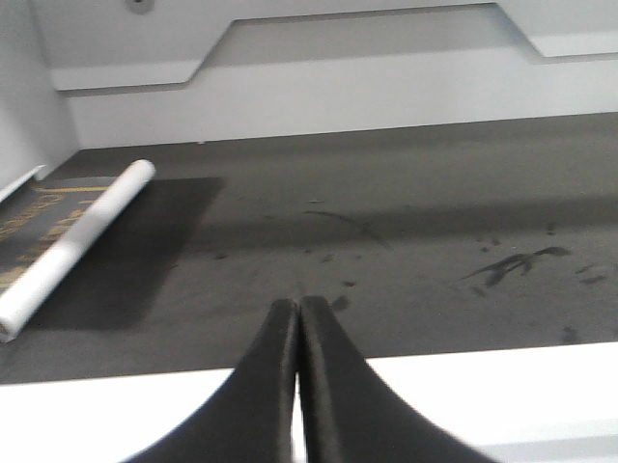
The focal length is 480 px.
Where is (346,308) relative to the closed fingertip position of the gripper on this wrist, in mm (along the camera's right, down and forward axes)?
(46, 62, 325)

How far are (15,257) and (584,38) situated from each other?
101.3 centimetres

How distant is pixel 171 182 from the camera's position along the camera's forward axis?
31.78 inches

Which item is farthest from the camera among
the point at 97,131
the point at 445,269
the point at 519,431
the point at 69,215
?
the point at 97,131

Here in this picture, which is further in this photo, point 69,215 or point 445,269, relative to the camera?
point 69,215

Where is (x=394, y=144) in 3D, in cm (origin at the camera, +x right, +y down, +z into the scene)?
(17.7, -11.9, 86.0)

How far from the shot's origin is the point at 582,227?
56.0cm

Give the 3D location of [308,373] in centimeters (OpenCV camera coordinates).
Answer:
(0.2, 3.1, 9.1)

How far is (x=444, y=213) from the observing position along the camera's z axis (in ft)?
2.035

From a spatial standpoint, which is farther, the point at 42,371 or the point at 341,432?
the point at 42,371

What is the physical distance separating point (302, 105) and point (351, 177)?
0.235 metres

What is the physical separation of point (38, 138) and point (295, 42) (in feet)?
1.644

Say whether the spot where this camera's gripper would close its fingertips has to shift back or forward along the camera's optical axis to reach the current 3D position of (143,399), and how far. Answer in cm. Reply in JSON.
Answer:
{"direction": "forward", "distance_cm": 21.7}

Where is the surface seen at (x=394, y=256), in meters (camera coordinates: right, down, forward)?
(0.108, 0.052, 0.528)

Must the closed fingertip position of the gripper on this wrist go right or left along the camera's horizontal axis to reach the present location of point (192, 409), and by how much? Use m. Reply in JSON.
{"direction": "left", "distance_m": 0.072}

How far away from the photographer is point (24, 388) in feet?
1.150

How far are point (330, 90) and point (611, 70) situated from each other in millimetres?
545

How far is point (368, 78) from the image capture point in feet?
3.023

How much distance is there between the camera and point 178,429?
64mm

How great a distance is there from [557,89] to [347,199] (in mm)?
549

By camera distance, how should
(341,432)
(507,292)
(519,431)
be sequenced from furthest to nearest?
(507,292), (519,431), (341,432)

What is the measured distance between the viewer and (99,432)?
0.317m

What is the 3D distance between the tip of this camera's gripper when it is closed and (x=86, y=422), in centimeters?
27.4

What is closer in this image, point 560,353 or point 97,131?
point 560,353

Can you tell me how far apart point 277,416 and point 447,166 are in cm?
78.4

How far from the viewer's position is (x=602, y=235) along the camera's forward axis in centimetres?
54.1

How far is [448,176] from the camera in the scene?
0.758 metres
